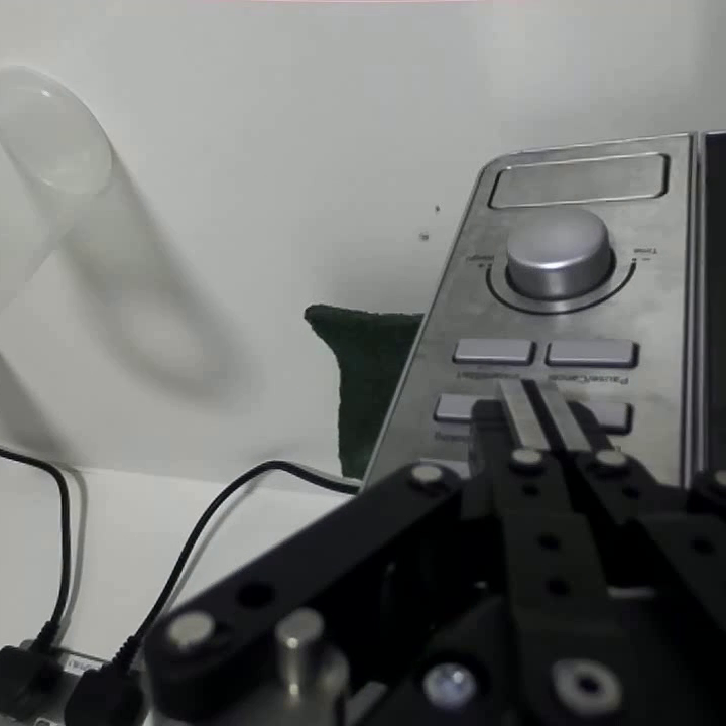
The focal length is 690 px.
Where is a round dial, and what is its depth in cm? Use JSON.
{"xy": [558, 247], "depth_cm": 20.6}
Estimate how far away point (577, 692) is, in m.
0.070
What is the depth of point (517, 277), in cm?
21.0
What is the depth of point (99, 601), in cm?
57.9
